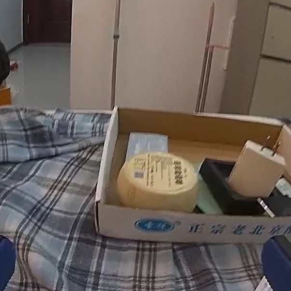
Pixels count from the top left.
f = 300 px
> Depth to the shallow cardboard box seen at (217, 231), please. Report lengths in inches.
Estimated at 9.5 in.
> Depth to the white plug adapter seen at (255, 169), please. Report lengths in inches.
Estimated at 10.8 in.
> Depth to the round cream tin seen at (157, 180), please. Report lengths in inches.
Estimated at 9.7 in.
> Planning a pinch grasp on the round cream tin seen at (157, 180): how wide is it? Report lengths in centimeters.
I'd say 6.8 cm.
